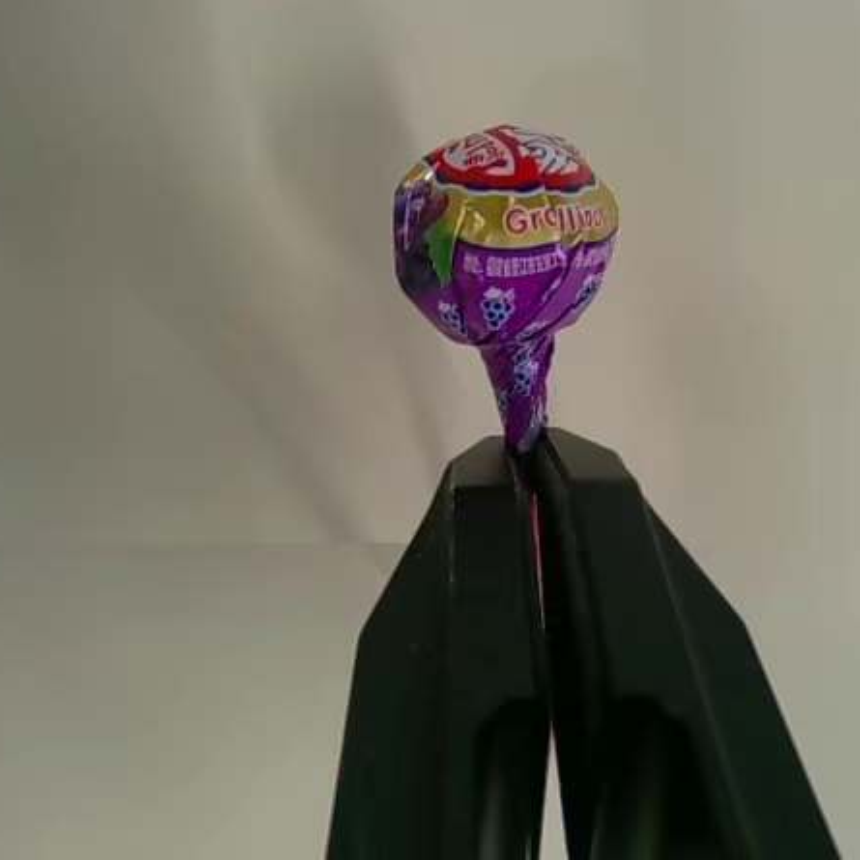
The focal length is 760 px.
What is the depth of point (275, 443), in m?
0.121
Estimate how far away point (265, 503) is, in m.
0.120
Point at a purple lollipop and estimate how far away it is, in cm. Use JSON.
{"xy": [503, 240], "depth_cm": 8.1}
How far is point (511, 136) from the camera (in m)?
0.088
